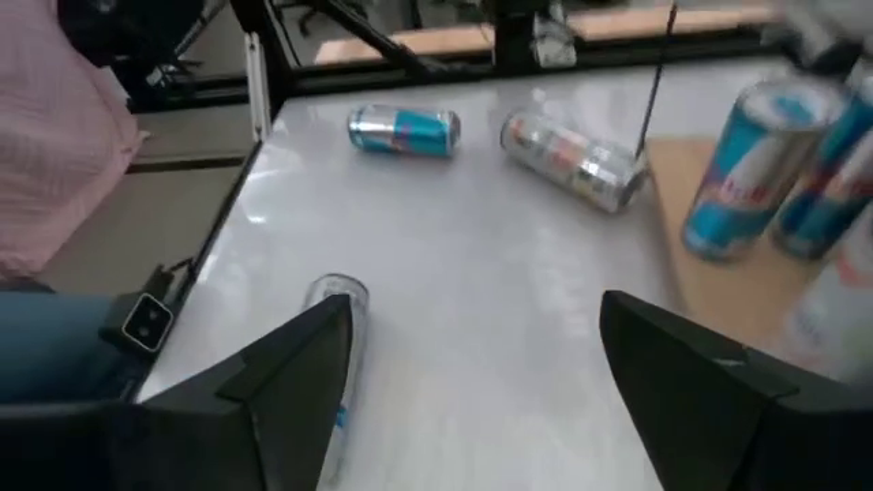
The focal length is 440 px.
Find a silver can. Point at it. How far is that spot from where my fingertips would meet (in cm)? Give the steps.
Where the fingertips would meet: pixel (476, 318), depth ≈ 10.9 cm
Silver can: pixel (587, 164), depth ≈ 43.7 cm
Ahead = object depth − fingertip depth = 43.7 − 10.9 = 32.8 cm
Right of the fingertips ≈ 14.2 cm
Down from the fingertips ≈ -9.8 cm
Distance = √(ahead² + right² + down²) = √(32.8² + 14.2² + (-9.8)²) = 37.1 cm
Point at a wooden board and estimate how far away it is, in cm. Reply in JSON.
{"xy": [741, 293], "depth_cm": 33.0}
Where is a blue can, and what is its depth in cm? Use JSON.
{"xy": [823, 209], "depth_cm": 30.7}
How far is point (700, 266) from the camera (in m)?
0.351
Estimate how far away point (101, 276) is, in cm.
170.1
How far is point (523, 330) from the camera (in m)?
0.386
